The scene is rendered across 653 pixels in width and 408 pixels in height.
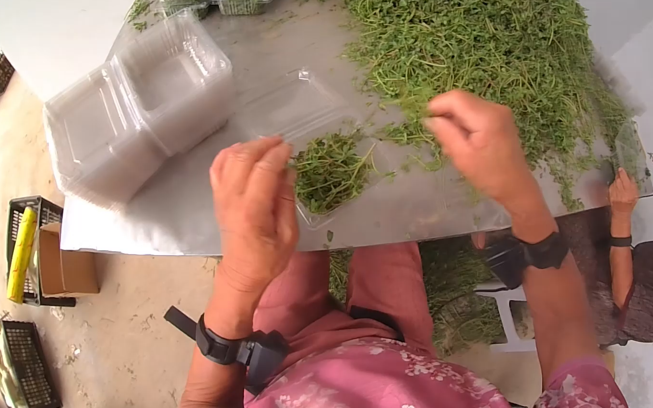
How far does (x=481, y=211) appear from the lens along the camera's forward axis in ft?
1.286

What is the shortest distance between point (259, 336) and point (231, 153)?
185 mm

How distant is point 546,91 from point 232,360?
67.4 centimetres

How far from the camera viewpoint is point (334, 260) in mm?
1133

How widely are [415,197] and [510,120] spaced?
0.189 meters

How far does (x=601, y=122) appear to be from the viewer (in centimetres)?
53.3

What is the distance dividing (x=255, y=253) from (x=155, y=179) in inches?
8.58

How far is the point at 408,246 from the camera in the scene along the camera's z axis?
52.0 cm

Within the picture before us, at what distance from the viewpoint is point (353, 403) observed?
0.240 meters

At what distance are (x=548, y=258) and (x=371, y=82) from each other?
0.364m

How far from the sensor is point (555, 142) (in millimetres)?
461

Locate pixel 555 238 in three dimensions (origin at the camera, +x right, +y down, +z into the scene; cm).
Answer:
(22.6, 3.9, 22.8)

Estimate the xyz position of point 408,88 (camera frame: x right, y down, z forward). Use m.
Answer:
(0.126, -0.182, 0.424)

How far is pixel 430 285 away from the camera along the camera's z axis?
107.4cm

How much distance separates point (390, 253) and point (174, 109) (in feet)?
1.374

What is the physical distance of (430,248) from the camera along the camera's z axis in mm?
1066

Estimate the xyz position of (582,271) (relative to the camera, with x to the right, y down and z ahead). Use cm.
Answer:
(73.8, 21.9, 60.4)

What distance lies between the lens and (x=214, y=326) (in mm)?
265
